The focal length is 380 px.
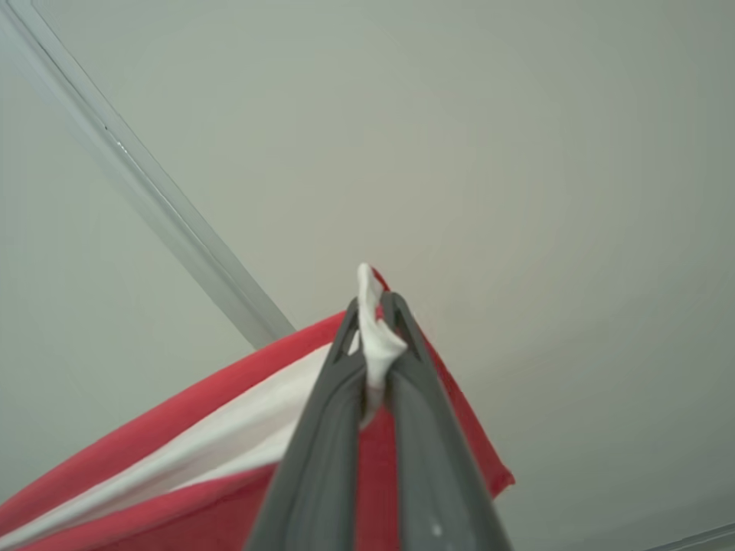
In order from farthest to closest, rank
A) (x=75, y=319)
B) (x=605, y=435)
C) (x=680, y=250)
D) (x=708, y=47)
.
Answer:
(x=75, y=319), (x=605, y=435), (x=680, y=250), (x=708, y=47)

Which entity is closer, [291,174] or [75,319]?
[291,174]

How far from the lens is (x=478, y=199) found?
450 mm

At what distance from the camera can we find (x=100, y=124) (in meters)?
0.527

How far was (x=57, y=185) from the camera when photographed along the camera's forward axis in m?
0.572

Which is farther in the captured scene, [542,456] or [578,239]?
[542,456]

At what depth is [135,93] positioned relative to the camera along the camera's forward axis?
1.658 feet

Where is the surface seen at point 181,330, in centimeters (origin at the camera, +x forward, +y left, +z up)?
(59.5, 29.3, -8.7)

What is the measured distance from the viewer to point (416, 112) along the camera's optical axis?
0.437 m

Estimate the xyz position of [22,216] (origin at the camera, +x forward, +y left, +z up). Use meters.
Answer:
(0.605, 0.568, 0.097)

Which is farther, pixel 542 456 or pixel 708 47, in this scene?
pixel 542 456

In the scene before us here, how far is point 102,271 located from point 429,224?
0.519 metres

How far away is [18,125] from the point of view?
21.91 inches

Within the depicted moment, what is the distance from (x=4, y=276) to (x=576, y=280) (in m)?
0.914

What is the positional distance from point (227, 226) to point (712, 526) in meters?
0.797

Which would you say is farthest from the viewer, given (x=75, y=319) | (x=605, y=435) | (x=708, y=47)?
(x=75, y=319)

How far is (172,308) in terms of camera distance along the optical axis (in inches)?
23.05

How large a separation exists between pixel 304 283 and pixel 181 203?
211mm

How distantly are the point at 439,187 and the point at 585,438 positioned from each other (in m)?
0.388

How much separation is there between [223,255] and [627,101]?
524 millimetres

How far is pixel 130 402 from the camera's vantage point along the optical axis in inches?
26.26

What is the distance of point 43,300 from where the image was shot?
2.118 ft

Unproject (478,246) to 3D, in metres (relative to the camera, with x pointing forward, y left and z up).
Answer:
(0.465, -0.137, 0.035)
